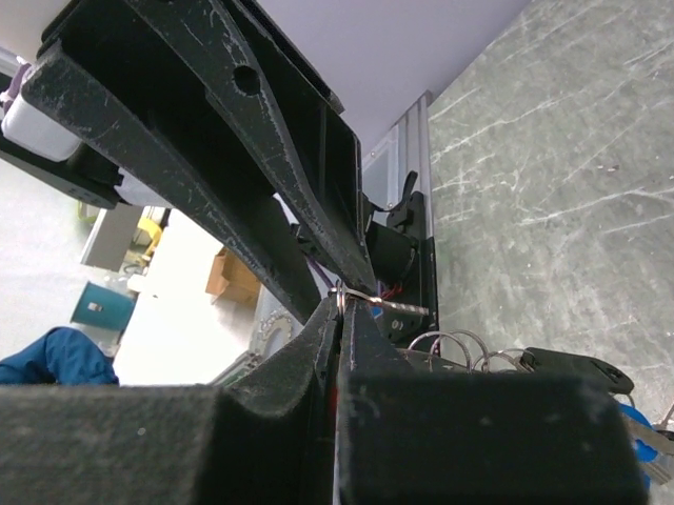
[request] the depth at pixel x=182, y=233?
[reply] 128.4 inches
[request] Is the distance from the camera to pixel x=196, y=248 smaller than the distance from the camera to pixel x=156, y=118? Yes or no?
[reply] no
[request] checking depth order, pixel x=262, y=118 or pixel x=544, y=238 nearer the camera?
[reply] pixel x=262, y=118
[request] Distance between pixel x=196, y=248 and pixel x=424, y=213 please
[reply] 113.0 inches
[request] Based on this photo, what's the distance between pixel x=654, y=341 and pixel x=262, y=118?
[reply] 10.9 inches
